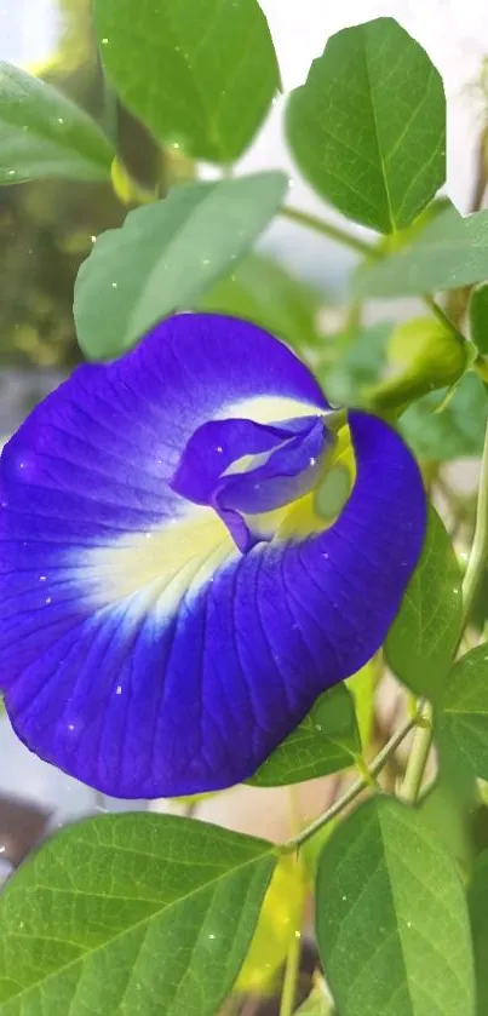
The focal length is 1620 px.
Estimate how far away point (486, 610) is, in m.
0.220
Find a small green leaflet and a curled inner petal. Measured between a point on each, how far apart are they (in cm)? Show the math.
Small green leaflet: at (372, 125), depth ≈ 17.5 cm
Curled inner petal: at (254, 469), depth ≈ 16.7 cm
Difference in the image plane ≈ 4.0 cm
Depth difference = 17.5 - 16.7 = 0.8 cm
Distance = √(difference in the image plane² + depth difference²) = √(4.0² + 0.8²) = 4.1 cm
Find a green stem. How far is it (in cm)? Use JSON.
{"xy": [352, 788], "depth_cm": 18.8}
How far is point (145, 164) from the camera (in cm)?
22.4
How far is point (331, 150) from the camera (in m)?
0.176
